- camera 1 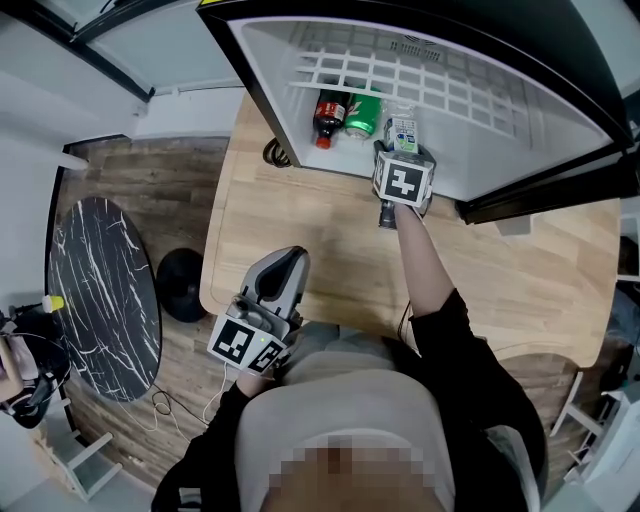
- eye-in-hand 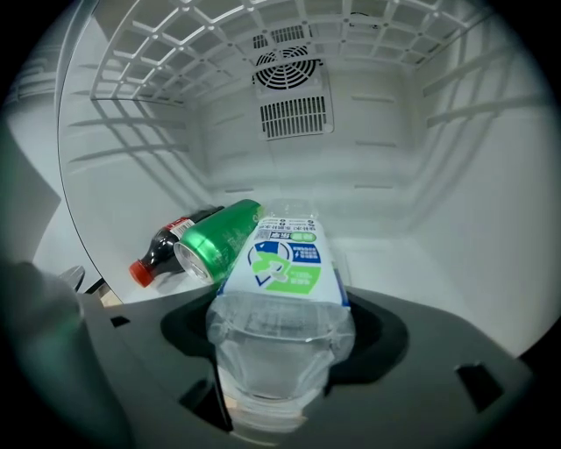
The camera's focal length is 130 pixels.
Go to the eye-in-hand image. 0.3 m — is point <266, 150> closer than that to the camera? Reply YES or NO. YES
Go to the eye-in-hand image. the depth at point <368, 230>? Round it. 0.18 m
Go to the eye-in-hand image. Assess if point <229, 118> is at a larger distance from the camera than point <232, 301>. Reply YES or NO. YES
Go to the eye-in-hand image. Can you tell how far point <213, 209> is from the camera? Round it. 0.20 m
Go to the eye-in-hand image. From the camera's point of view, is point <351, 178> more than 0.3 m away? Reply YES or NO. NO
